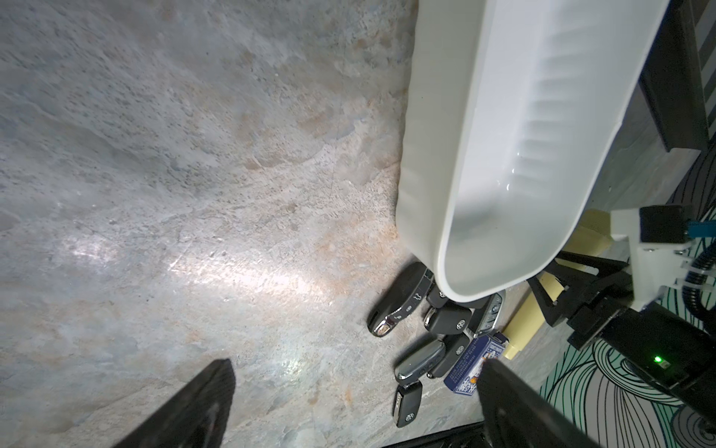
1. For alignment with the glossy black car key at x=456, y=341, would you move the gripper left or right? Reply in plain English.
Hmm, right.
2. By how much, and which way, is the small black chrome-rimmed car key at x=408, y=290 off to the side of the gripper? A rough figure will do. Reply in plain English.
Just about 2 inches to the right.
3. From the jaws, how far left or right is the box at x=486, y=347? A rough figure will do. Reply in plain English.
7 inches to the right, more or less.
4. Measured only along the gripper's pointing direction, how far away from the fingertips is the small black chrome-rimmed car key at x=408, y=290? A rough figure will do. Reply in plain English.
5 inches along the approach axis.
5. Ignoring left-right and up-down, how far ahead of the fingers along the approach axis is the glossy black car key at x=456, y=341? A rough figure will do. Reply in plain English.
Roughly 6 inches ahead of the tips.
